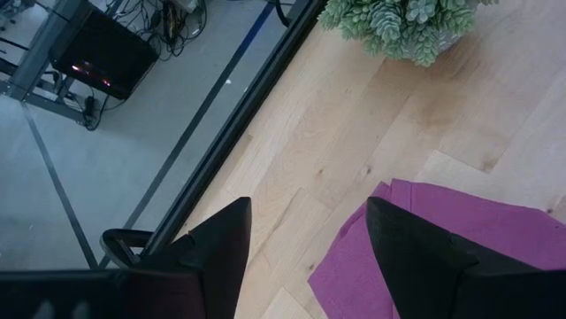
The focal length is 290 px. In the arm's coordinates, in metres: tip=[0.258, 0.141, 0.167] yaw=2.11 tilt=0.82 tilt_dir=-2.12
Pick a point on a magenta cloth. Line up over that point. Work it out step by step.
Magenta cloth: at (516, 229)
Going straight down, the gripper lands at: (385, 245)
Gap right in the image ≈ 0.090 m
Gap up in the image ≈ 0.003 m
Image right, in the arm's axes = (cos(yaw), sin(yaw)) = (cos(2.11), sin(2.11)) = (-0.513, 0.858)
Image up, in the arm's axes = (-sin(yaw), cos(yaw)) = (-0.858, -0.513)
Move = gap right × image right + gap up × image up = 0.090 × (-0.513, 0.858) + 0.003 × (-0.858, -0.513) = (-0.049, 0.076) m
Target = tip + move = (0.258, 0.141) + (-0.049, 0.076) = (0.209, 0.217) m
Length of the move = √((-0.049)² + 0.076²) = 0.090 m
Lined up already (within 0.02 m)? 0.090 ≥ 0.02, so no
